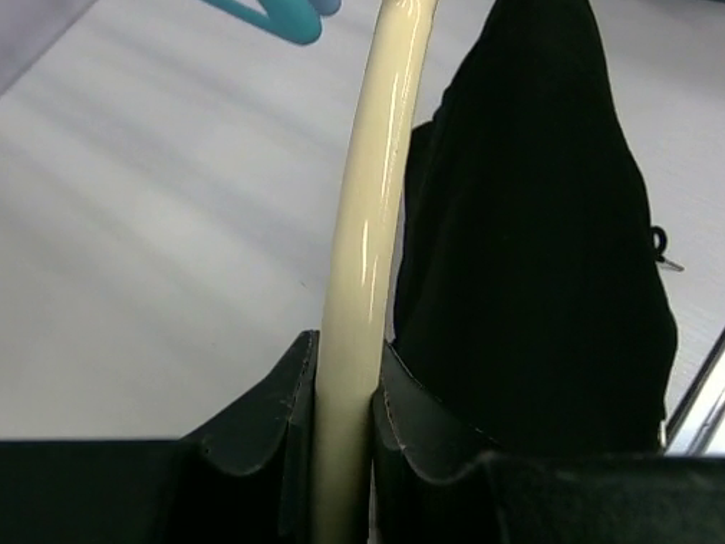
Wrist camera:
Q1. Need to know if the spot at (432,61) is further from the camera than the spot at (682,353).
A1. Yes.

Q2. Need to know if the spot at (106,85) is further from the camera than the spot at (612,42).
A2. Yes.

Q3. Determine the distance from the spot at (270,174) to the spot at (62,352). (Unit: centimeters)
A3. Somewhere around 23.8 centimeters.

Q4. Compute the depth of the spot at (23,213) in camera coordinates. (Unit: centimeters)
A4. Depth: 53.1 centimeters.

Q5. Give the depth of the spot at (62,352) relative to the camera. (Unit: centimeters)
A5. It's roughly 46.8 centimeters from the lens.

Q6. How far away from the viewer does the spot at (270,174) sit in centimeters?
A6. Around 50.2 centimeters.

